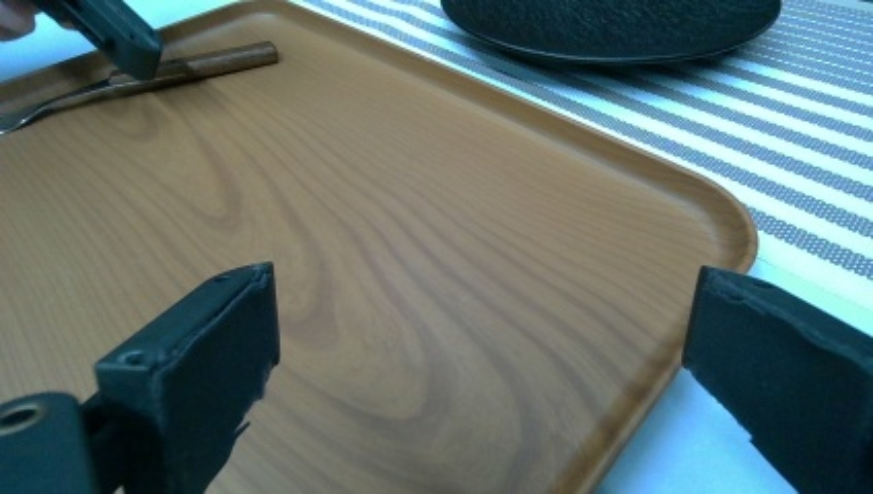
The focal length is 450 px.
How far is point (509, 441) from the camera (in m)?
0.13
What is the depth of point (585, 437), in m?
0.13
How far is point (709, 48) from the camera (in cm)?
23.9
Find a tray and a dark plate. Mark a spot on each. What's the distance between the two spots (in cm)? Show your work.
Tray: at (486, 241), depth ~ 17.7 cm
Dark plate: at (583, 31), depth ~ 28.5 cm
Offset across the image ~ 15.5 cm
Depth offset = 28.5 - 17.7 = 10.8 cm
Total distance = sqrt(offset across the image**2 + depth offset**2) = sqrt(15.5**2 + 10.8**2) = 18.9 cm
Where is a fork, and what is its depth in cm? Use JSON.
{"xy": [180, 71], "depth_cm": 27.7}
